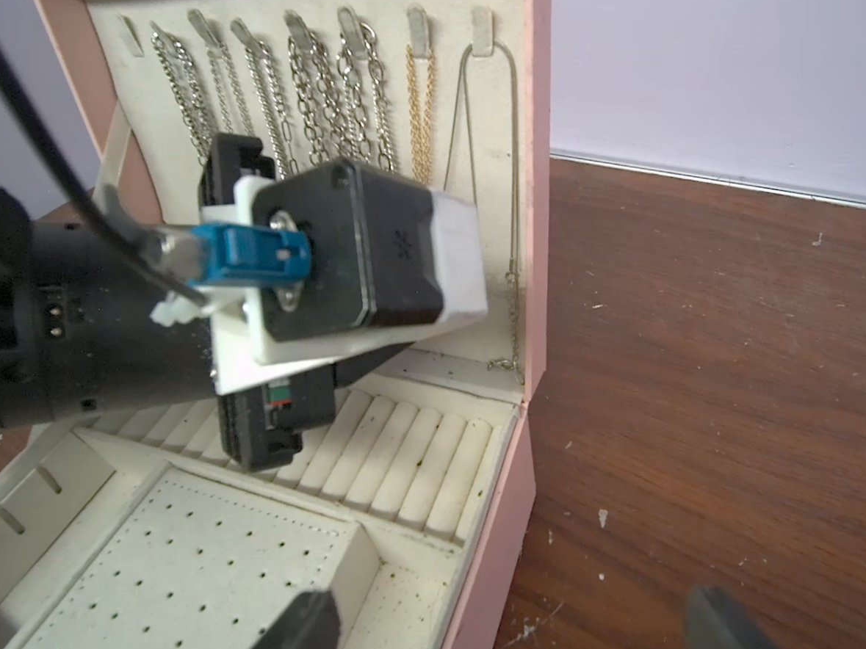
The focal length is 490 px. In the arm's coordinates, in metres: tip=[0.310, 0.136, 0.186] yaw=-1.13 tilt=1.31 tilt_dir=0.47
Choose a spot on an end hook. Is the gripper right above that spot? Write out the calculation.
End hook: at (482, 34)
Where the gripper would land: below the image
Gap right in the image ≈ 0.001 m
Gap up in the image ≈ 0.155 m
Image right, in the arm's axes = (cos(yaw), sin(yaw)) = (cos(-1.13), sin(-1.13)) = (0.427, -0.904)
Image up, in the arm's axes = (-sin(yaw), cos(yaw)) = (0.904, 0.427)
Move = gap right × image right + gap up × image up = 0.001 × (0.427, -0.904) + 0.155 × (0.904, 0.427) = (0.141, 0.065) m
New position = tip + move = (0.310, 0.136) + (0.141, 0.065) = (0.451, 0.201) m
Distance to move = √(0.141² + 0.065²) = 0.155 m
Lined up (within 0.02 m)? 0.155 ≥ 0.02, so no
